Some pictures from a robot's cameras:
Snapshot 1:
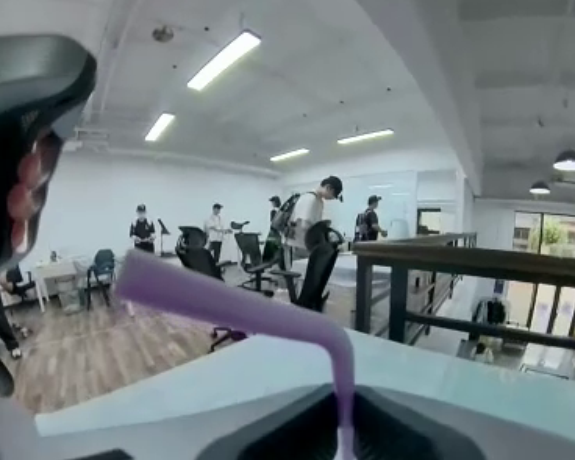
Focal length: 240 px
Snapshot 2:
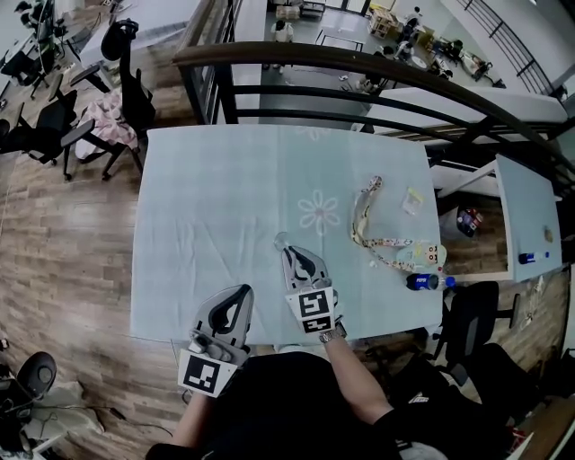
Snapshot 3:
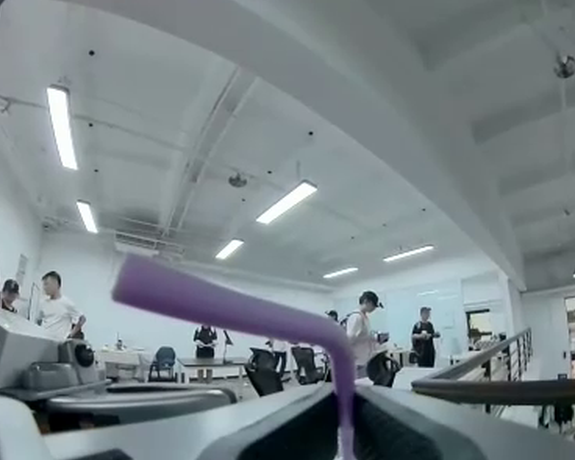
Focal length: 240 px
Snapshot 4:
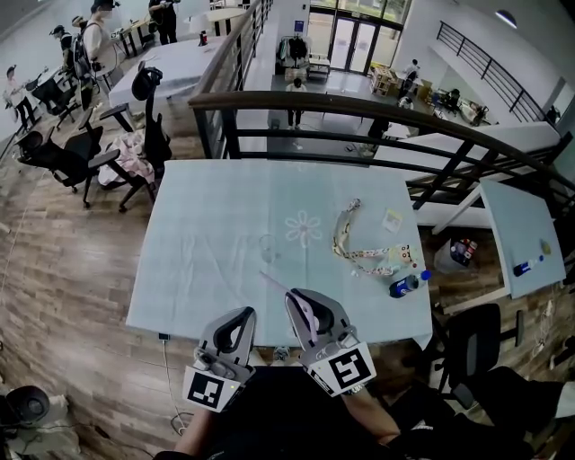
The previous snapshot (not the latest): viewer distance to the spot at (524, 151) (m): 2.40
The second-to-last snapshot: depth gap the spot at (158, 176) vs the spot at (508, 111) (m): 1.86
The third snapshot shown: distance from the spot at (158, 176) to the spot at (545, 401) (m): 4.81
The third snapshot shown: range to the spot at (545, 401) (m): 0.31
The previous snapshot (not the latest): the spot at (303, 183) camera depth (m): 2.72
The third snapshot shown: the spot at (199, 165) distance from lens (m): 3.70
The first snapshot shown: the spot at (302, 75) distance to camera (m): 3.88
